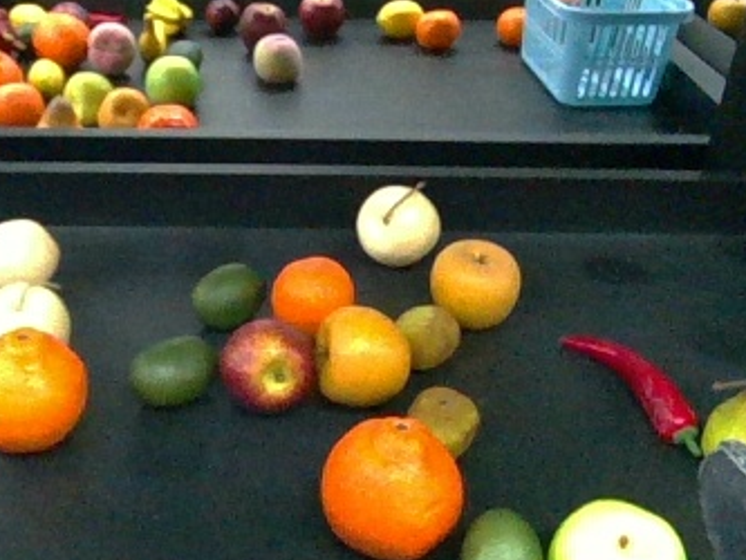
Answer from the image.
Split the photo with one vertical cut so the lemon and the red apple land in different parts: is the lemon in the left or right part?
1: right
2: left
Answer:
1
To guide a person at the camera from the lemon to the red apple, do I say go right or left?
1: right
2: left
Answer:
2
